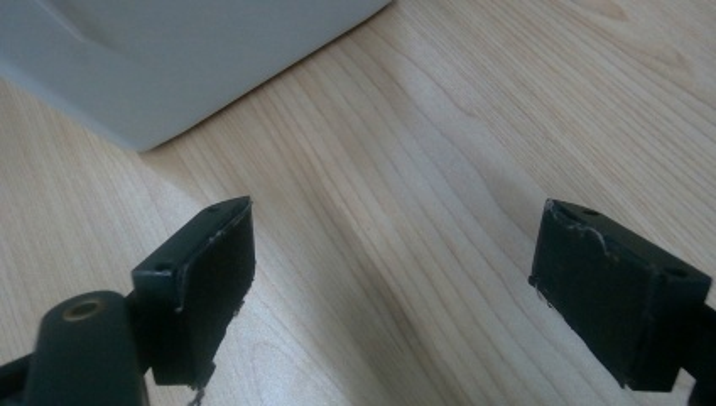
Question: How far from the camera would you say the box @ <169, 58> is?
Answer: 12.9cm

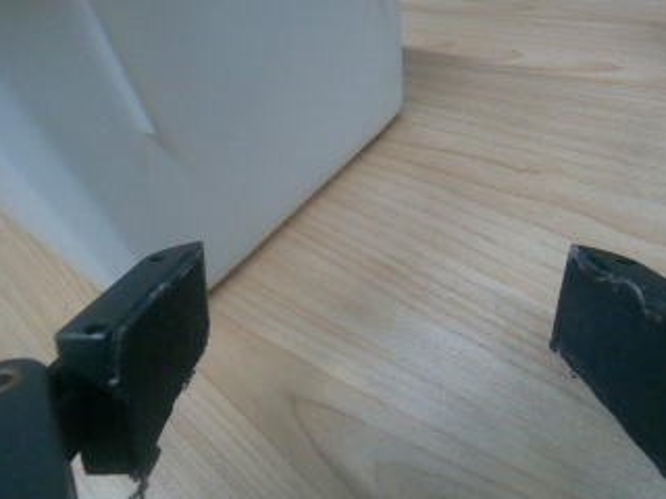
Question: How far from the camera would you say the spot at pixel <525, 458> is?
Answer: 11.0cm

